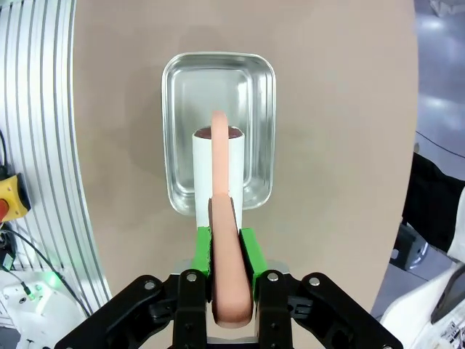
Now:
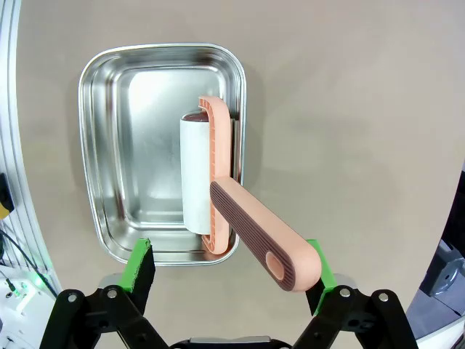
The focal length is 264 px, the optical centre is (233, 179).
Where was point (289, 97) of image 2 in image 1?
[292, 91]
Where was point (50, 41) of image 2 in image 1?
[110, 43]
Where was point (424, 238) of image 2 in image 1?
[393, 193]
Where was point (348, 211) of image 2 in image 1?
[335, 171]
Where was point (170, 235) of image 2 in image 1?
hidden
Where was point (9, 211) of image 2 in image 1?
[27, 209]
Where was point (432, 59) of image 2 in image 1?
[386, 59]
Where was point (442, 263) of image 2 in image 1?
[412, 238]
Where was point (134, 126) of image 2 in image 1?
[186, 112]
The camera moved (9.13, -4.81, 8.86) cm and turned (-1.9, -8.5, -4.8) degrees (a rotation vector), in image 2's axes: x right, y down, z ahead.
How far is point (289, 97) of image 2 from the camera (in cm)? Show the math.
In image 1: (292, 91)
Lens distortion: too large to triangulate
Estimated depth ≈ 24.3 cm
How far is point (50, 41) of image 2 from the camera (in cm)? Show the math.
In image 1: (110, 43)
Lens distortion: too large to triangulate
Estimated depth ≈ 19.6 cm
